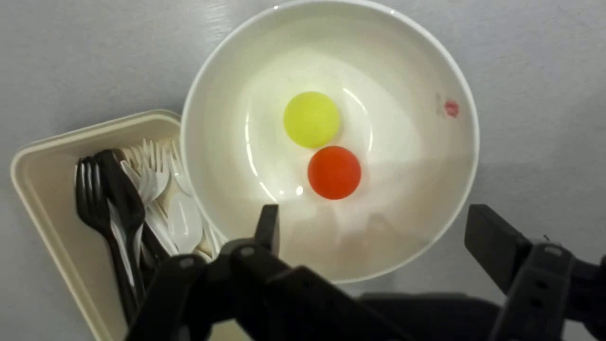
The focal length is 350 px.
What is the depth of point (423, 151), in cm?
25.0
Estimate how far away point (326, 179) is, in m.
0.271
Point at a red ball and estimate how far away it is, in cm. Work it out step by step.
Pixel: (334, 173)
Edge pixels: (307, 172), (361, 172)
Size in the image = 361 - 307 = 54 px
Real size ~ 4.2 cm
Depth = focal length * real size / size in the image = 350 * 4.2 / 54 = 27.2 cm
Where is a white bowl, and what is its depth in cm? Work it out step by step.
Pixel: (419, 80)
Edge pixels: (195, 77), (470, 189)
Size in the image = sqrt((470 - 195)**2 + (189 - 77)**2) = 297 px
Real size ~ 17.3 cm
Depth = focal length * real size / size in the image = 350 * 17.3 / 297 = 20.4 cm
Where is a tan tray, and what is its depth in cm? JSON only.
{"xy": [51, 190], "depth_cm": 28.6}
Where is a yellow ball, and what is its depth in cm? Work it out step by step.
Pixel: (311, 119)
Edge pixels: (288, 102), (334, 137)
Size in the image = sqrt((334 - 288)**2 + (137 - 102)**2) = 58 px
Real size ~ 4.3 cm
Depth = focal length * real size / size in the image = 350 * 4.3 / 58 = 25.9 cm
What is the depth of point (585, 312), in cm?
11.3
